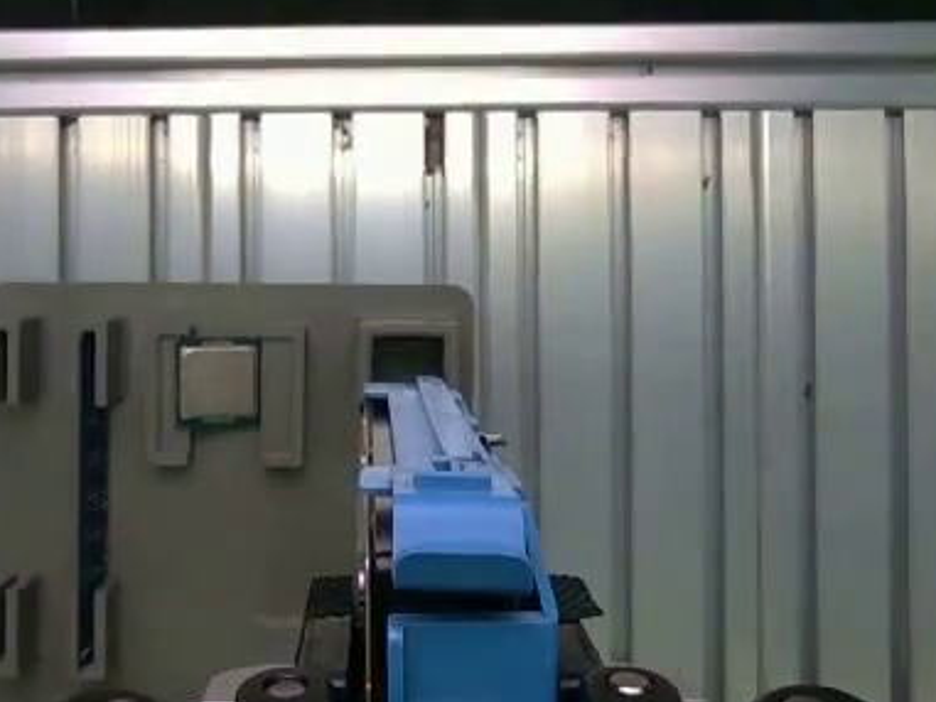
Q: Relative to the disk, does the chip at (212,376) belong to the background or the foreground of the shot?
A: The background.
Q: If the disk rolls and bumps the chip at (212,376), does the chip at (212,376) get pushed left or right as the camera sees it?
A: Left.
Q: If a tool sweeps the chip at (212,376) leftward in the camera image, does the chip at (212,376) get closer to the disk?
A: No.
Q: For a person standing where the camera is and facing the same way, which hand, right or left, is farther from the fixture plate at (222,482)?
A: Right.
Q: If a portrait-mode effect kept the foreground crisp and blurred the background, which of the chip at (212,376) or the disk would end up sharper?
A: The disk.
